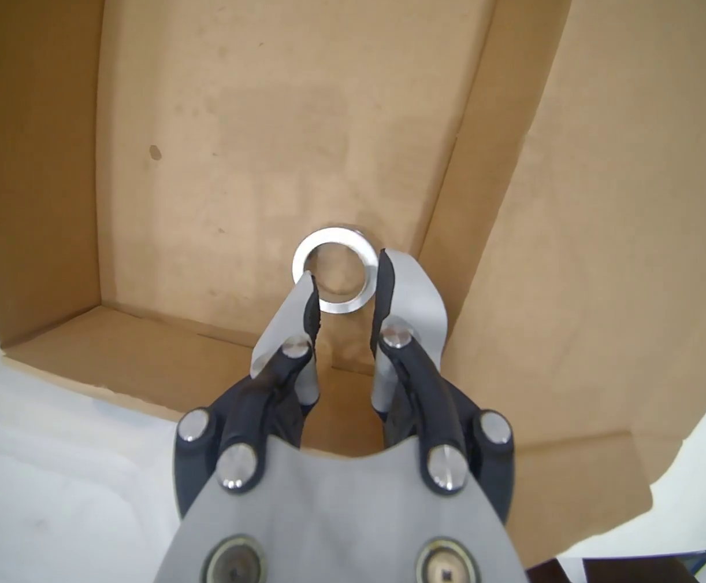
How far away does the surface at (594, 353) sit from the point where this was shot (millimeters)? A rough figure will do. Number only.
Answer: 130
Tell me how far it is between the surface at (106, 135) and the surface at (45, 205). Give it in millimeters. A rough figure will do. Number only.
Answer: 51
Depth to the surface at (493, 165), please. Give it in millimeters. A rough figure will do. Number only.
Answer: 102
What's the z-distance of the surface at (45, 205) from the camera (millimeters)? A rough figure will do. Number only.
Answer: 129
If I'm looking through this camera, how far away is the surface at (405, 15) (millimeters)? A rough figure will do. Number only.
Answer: 120
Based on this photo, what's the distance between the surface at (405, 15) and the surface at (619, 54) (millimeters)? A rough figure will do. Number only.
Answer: 94
